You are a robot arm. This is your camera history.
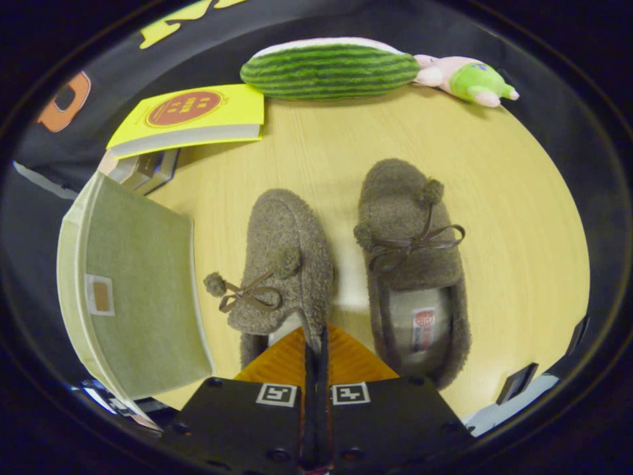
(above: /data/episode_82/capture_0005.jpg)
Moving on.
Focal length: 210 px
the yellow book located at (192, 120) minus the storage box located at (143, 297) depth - 7.7 centimeters
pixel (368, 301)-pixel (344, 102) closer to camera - pixel (368, 301)
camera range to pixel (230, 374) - 20.5 centimeters
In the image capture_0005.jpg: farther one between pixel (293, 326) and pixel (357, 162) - pixel (357, 162)
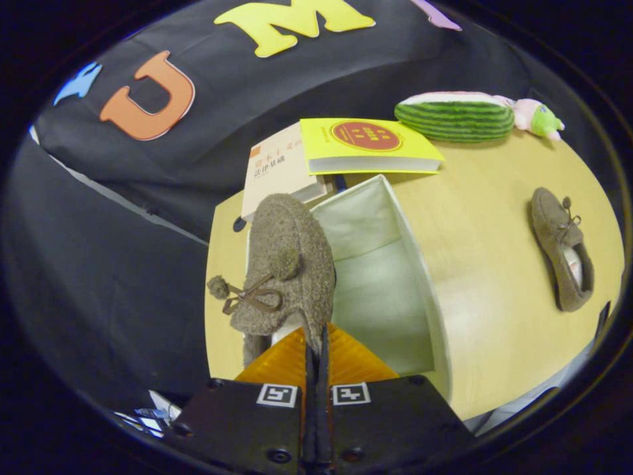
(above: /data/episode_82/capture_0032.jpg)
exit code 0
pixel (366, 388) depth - 6.0 centimeters
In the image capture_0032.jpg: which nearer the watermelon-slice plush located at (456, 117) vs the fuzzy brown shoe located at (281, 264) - the fuzzy brown shoe
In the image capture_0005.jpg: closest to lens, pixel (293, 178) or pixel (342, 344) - pixel (342, 344)
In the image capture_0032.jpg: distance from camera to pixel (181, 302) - 73.6 centimeters
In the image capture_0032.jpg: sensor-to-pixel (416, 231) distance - 33.4 centimeters
